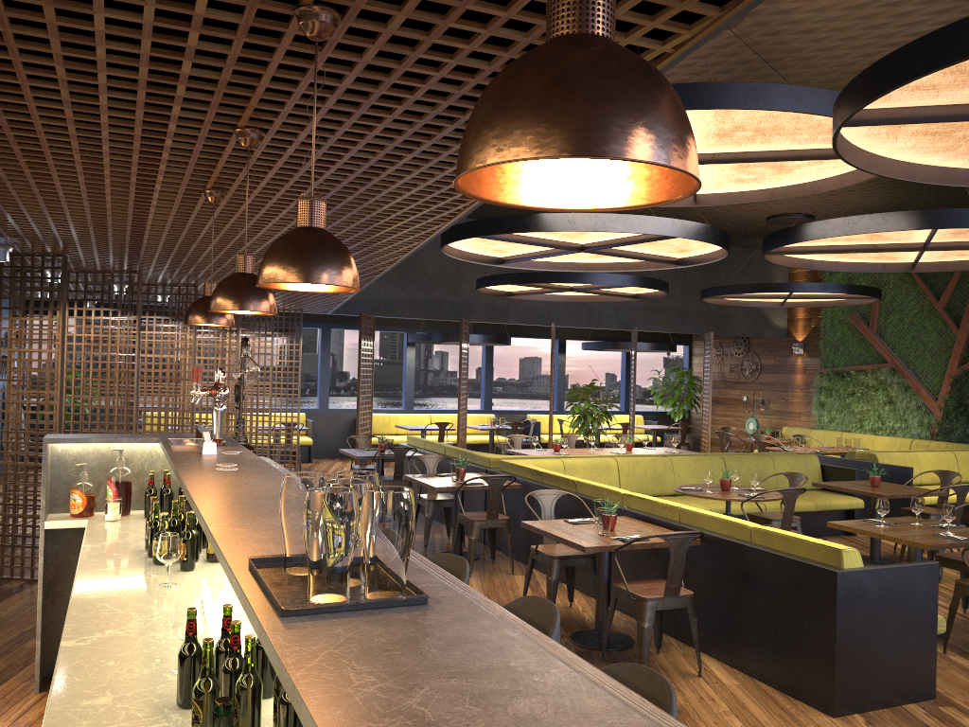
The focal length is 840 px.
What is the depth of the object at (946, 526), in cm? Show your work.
Edges: (928, 525), (965, 526)
Actual size: about 27.5 cm
Size in the image = sqrt((965 - 928)^2 + (526 - 525)^2) = 37 px
Distance from the camera = focal length * actual size / size in the image = 840 * 27.5 / 37 = 624.3 cm
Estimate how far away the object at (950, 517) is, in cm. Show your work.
Edges: (954, 504), (947, 530)
Actual size: about 19.4 cm
Size in the image = sqrt((954 - 947)^2 + (530 - 504)^2) = 27 px
Distance from the camera = focal length * actual size / size in the image = 840 * 19.4 / 27 = 603.6 cm
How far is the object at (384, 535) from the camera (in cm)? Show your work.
Edges: (387, 486), (387, 597)
Actual size: about 21.5 cm
Size in the image = 597 - 486 = 111 px
Distance from the camera = focal length * actual size / size in the image = 840 * 21.5 / 111 = 162.7 cm
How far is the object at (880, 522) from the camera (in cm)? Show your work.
Edges: (862, 520), (897, 524)
Actual size: about 26.5 cm
Size in the image = sqrt((897 - 862)^2 + (524 - 520)^2) = 35 px
Distance from the camera = focal length * actual size / size in the image = 840 * 26.5 / 35 = 636.0 cm
